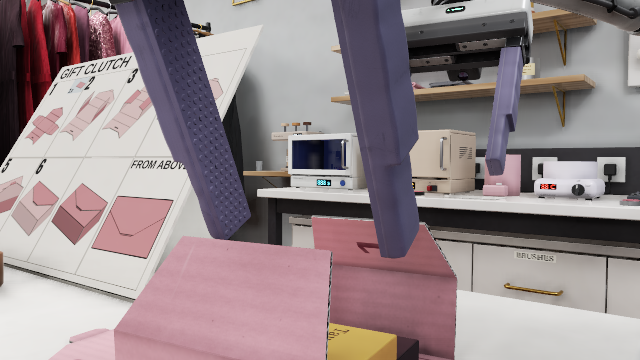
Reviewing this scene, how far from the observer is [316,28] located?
2519 mm

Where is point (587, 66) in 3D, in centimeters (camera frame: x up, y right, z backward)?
(40.0, 94.2, -179.8)

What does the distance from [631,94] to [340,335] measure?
182.4cm

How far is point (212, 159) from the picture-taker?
245 mm

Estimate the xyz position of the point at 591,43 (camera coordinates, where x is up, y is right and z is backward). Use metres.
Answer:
(0.478, 0.951, -1.789)

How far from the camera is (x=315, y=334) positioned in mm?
172

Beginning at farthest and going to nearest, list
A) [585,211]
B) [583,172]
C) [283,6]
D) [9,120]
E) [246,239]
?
[246,239], [283,6], [9,120], [583,172], [585,211]

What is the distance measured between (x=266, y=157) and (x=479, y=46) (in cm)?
230.9

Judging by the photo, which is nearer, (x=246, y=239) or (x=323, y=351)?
(x=323, y=351)

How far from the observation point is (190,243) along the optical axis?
22.1 cm

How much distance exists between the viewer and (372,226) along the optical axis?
30.9 centimetres

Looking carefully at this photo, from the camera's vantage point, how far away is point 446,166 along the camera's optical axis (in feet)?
5.38

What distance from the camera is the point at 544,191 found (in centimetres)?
149.9

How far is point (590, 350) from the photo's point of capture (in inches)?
13.00

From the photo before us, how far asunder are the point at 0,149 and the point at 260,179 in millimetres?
1210

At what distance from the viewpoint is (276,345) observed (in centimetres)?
17.5

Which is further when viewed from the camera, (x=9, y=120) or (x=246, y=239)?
(x=246, y=239)

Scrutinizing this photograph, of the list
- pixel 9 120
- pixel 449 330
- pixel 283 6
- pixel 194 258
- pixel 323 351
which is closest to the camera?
pixel 323 351

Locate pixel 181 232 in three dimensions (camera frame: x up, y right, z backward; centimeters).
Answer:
(-5.8, -15.2, -56.0)

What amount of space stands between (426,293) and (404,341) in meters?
0.04

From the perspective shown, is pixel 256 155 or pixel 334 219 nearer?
pixel 334 219

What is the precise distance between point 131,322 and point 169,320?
19 millimetres

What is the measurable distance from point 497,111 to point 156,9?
298mm
